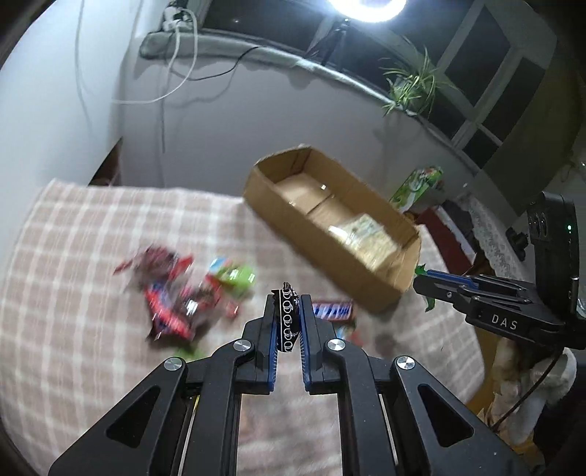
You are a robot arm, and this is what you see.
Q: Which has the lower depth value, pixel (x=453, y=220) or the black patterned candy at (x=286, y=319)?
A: The black patterned candy at (x=286, y=319)
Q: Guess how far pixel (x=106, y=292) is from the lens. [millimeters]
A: About 173 mm
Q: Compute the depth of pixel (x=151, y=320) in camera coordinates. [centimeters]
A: About 18.1 cm
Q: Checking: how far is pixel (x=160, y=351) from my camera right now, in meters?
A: About 0.167 m
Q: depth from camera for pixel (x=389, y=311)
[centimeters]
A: About 29.9 cm
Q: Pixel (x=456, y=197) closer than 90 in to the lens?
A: Yes
